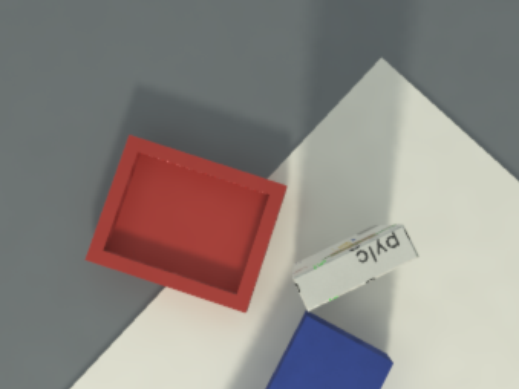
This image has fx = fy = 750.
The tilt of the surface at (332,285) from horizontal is 1°.
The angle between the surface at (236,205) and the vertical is 90°.
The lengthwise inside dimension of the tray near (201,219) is 0.07 metres.
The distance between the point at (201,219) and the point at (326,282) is 0.12 metres.
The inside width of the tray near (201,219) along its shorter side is 0.05 metres.
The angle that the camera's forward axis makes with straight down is 4°.
